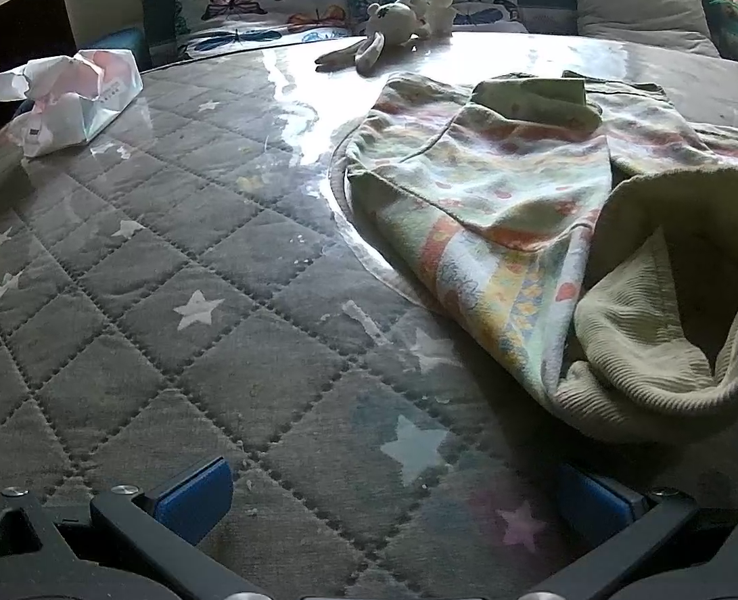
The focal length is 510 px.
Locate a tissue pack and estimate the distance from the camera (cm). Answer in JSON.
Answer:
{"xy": [68, 97], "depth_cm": 36.2}

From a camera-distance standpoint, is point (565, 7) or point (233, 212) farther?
point (565, 7)

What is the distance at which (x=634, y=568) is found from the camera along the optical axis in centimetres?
6.3

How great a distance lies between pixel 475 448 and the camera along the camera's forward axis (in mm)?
163

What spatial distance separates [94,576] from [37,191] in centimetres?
38.5

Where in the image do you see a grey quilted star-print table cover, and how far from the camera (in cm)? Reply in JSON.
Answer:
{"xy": [156, 304], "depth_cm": 22.7}

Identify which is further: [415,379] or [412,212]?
[412,212]

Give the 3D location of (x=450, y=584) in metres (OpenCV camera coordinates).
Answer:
(0.023, 0.083, 0.130)

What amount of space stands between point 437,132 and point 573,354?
0.712 ft

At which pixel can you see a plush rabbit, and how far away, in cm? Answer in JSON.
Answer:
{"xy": [393, 30], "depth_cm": 47.9}

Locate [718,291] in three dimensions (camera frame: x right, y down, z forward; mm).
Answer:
(128, -6, 154)

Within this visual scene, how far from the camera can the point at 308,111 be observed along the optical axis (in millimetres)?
375

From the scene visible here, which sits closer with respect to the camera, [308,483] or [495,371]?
[308,483]

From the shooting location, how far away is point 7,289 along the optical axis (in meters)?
0.25

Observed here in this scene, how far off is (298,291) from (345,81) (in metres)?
0.28

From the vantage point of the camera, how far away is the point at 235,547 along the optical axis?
142 millimetres

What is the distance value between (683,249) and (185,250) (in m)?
0.23

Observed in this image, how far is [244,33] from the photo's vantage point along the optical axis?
1.42 metres

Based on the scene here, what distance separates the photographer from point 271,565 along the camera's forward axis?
0.14m

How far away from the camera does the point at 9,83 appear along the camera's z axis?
1.050 feet
